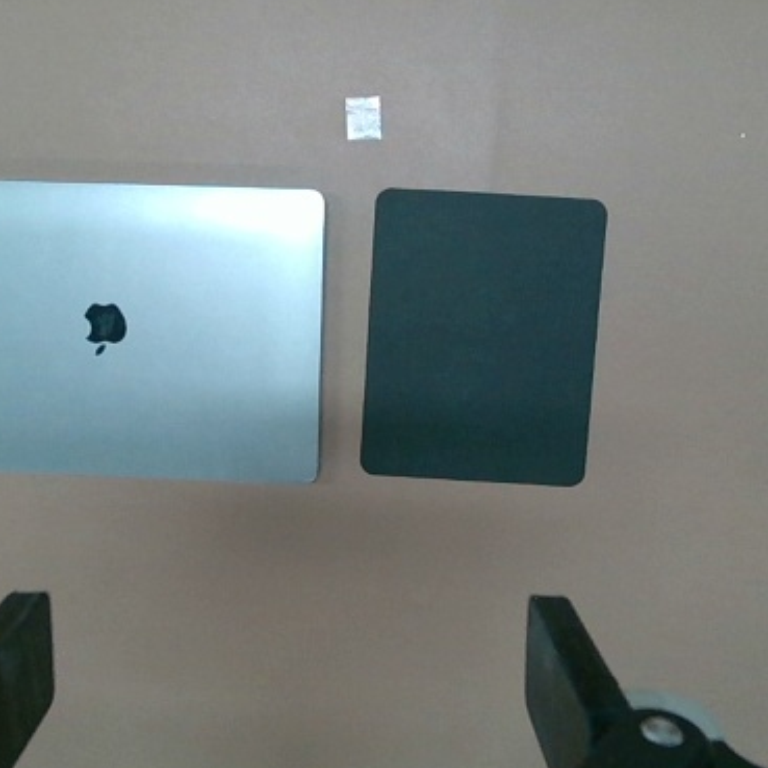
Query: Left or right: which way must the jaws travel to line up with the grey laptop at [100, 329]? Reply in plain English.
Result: Horizontally, the grey laptop at [100, 329] is offset from the gripper to the left.
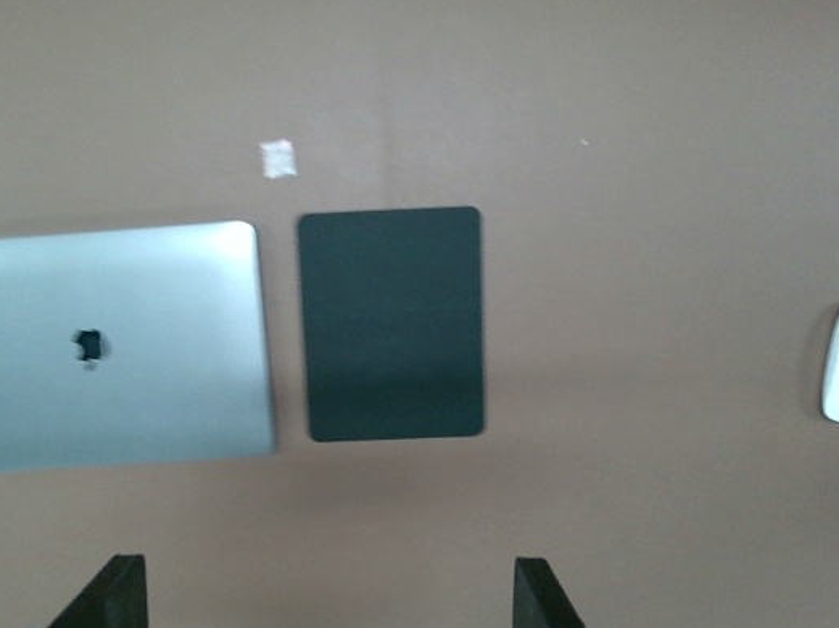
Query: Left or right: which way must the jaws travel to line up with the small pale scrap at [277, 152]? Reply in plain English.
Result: Horizontally, the small pale scrap at [277, 152] is offset from the gripper to the left.
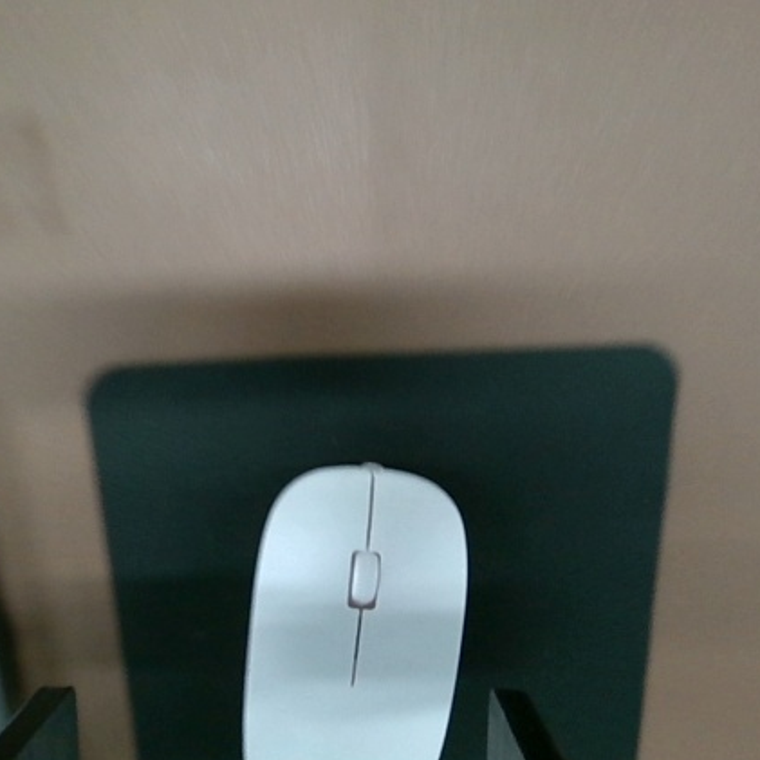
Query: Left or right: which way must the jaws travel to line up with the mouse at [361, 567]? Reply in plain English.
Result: Horizontally, the mouse at [361, 567] is offset from the gripper to the right.
